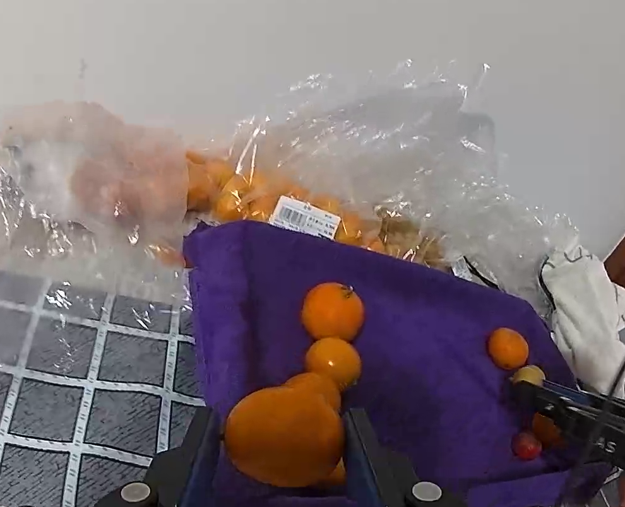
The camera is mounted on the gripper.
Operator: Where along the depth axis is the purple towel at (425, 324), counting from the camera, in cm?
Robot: 32.7 cm
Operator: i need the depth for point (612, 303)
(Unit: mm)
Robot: 380 mm
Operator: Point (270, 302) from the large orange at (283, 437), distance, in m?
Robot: 0.163 m
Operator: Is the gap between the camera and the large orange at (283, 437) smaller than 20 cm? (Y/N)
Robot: Y
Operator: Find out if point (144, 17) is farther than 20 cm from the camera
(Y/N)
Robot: Y
